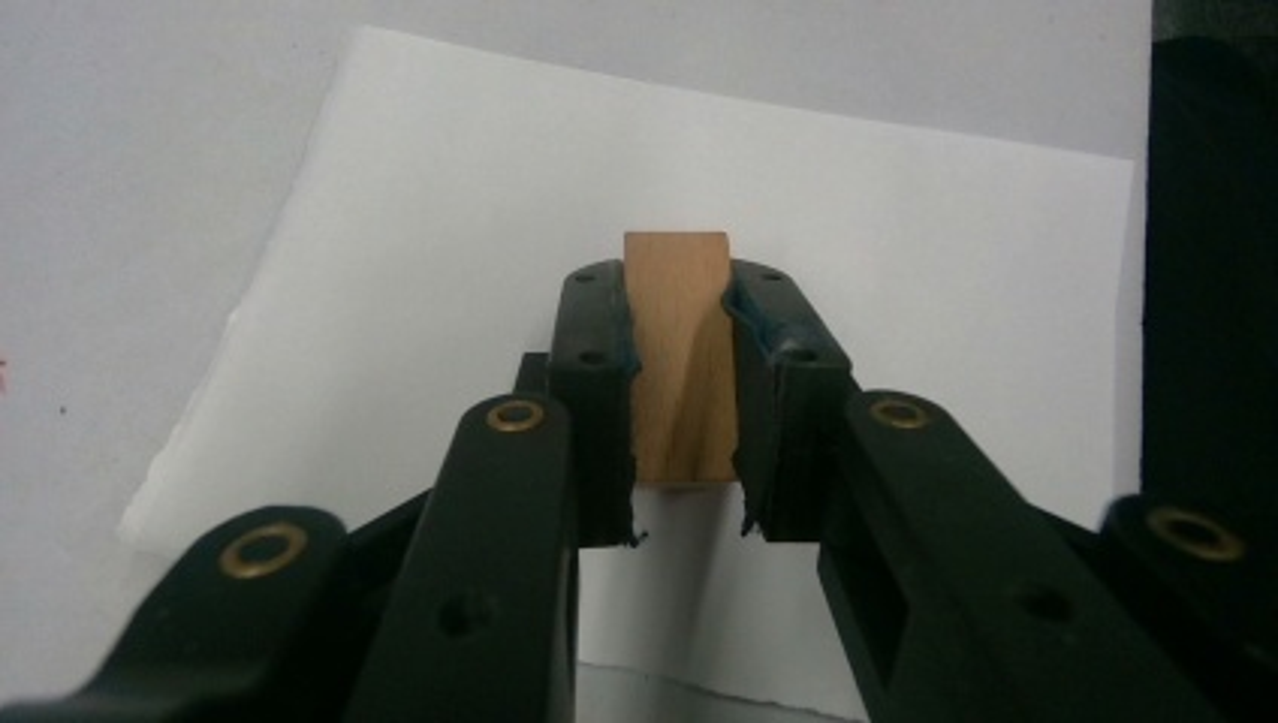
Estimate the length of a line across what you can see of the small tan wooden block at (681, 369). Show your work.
Real size ≈ 3.8 cm
Edges: (675, 234), (687, 484)
Apparent size = √((687 − 675)² + (484 − 234)²) = 250 px
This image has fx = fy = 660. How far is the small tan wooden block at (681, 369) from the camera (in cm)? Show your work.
Depth = focal length × real size ÷ apparent size = 660 × 3.8 ÷ 250 = 10.0 cm
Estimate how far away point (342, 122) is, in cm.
12.2
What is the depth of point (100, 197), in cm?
11.8
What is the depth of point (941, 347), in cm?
11.4
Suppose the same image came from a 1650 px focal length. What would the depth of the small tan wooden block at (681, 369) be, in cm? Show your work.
Depth = focal length × real size ÷ apparent size = 1650 × 3.8 ÷ 250 = 25.1 cm
